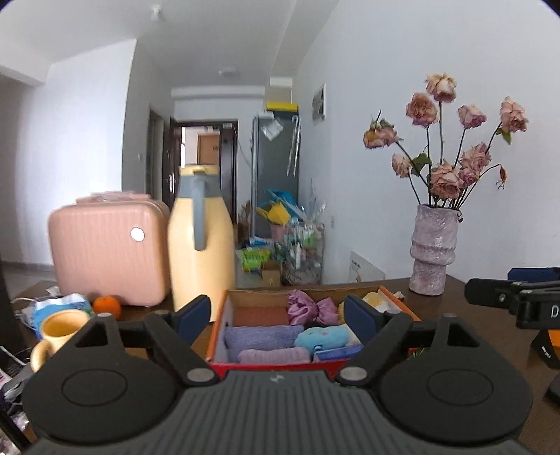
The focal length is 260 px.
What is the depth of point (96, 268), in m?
0.464
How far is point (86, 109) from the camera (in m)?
2.029
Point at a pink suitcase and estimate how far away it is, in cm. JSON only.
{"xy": [109, 239], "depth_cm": 46.0}
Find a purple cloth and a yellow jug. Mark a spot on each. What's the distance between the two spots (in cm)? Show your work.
Purple cloth: at (304, 310), depth ~ 44.8 cm
Yellow jug: at (201, 228), depth ~ 42.4 cm
Gap across the image ~ 22.6 cm
Depth gap = 44.8 - 42.4 = 2.4 cm
Total distance = sqrt(gap across the image**2 + depth gap**2) = sqrt(22.6**2 + 2.4**2) = 22.7 cm
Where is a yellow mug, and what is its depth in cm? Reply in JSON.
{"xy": [65, 326], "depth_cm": 30.1}
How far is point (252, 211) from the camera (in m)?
3.123
